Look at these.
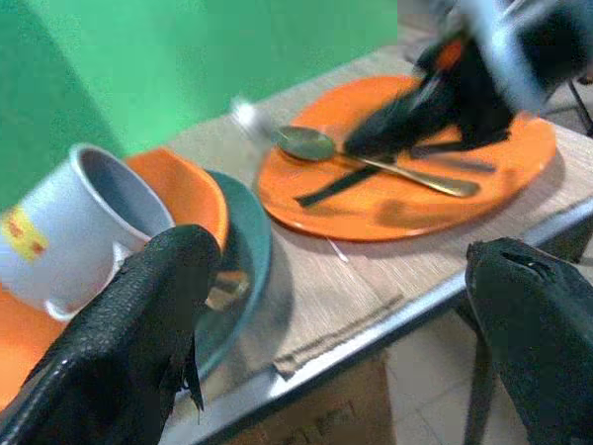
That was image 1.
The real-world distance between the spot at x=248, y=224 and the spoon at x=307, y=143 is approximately 12 centimetres.
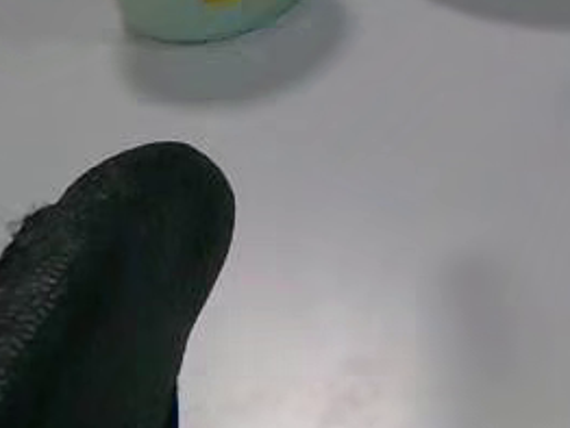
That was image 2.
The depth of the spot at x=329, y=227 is 26 centimetres.
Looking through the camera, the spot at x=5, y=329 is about 7 centimetres away.
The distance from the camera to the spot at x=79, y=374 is 7 centimetres.
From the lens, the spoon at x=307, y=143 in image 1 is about 36 centimetres away.
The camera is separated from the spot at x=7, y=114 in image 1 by 39 centimetres.
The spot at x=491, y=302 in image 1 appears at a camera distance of 9 centimetres.
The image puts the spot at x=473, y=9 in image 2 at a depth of 32 centimetres.
